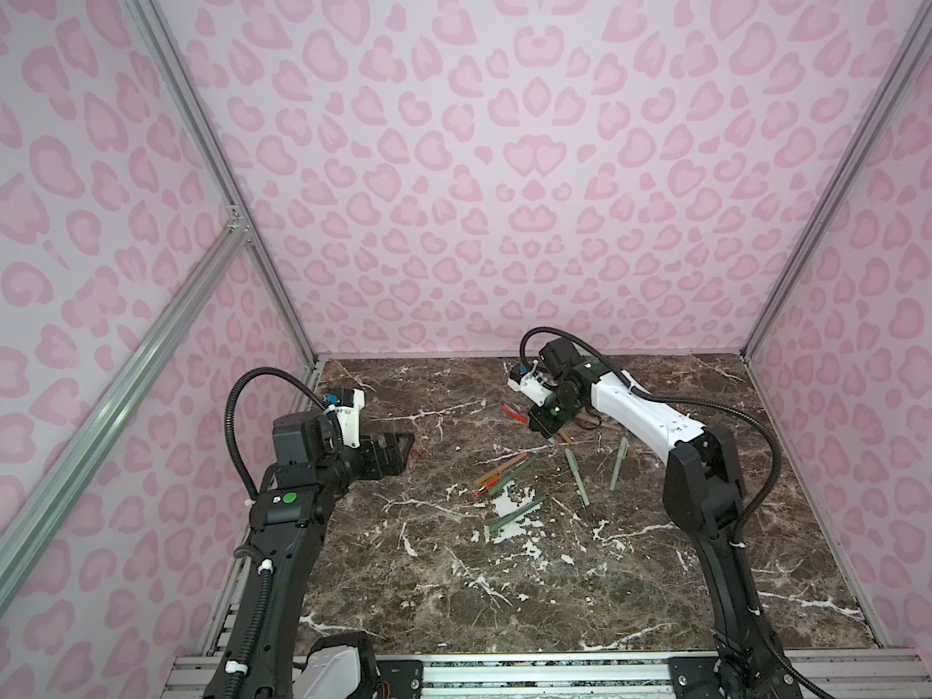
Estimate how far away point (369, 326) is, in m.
1.21
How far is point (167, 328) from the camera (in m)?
0.73
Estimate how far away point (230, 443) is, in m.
0.55
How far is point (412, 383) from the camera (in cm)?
117.6
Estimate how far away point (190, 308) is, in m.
0.77
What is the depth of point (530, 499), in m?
0.97
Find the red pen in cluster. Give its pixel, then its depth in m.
(481, 491), 0.970 m
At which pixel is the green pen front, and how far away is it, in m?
(541, 499), 0.960 m
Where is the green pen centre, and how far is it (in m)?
(570, 456), 1.022 m
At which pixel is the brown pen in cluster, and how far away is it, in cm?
(524, 457), 102.6 cm
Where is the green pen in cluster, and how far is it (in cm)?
(511, 475), 99.5 cm
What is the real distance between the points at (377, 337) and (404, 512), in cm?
50.2
